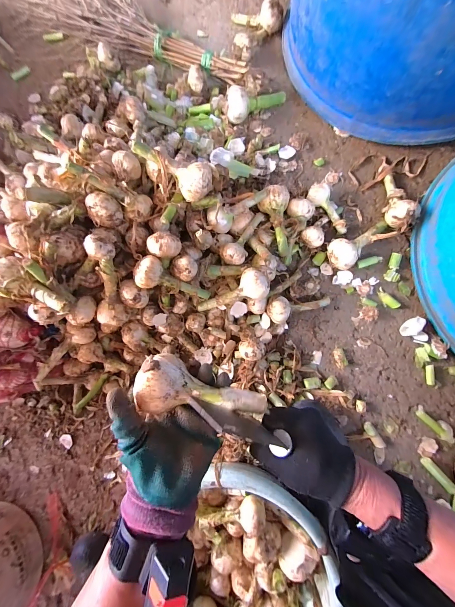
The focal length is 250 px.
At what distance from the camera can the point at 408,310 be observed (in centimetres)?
49.7

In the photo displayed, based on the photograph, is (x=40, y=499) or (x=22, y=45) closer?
(x=40, y=499)

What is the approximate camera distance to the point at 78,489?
1.744 feet

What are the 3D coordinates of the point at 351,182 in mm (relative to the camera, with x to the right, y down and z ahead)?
(271, -263, 545)

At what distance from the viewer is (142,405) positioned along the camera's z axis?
0.798 ft

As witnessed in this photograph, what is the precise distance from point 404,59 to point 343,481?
0.59 m

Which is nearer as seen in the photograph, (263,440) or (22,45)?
(263,440)

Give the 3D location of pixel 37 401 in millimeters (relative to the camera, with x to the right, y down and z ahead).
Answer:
(-421, 216, 555)

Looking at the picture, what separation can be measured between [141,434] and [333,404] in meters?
0.39

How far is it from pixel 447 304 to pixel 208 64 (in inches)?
28.28

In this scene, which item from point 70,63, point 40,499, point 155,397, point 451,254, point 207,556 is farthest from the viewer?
point 70,63

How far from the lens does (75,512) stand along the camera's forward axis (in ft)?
1.73

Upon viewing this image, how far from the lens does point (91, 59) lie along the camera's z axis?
2.036 ft

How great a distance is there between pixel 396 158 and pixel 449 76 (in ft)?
0.49

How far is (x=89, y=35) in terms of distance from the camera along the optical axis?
2.171 ft

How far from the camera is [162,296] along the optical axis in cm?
46.8

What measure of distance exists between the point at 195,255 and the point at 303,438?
350 mm

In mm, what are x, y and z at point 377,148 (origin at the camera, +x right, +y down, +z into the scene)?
(332, -343, 552)

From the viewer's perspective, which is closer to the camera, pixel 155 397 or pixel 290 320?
pixel 155 397

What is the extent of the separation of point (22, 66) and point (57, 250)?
751 mm

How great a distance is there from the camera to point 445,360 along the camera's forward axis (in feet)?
1.54

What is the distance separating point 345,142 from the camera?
1.839 ft

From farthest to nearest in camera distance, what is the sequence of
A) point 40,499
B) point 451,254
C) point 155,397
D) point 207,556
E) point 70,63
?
1. point 70,63
2. point 40,499
3. point 207,556
4. point 451,254
5. point 155,397
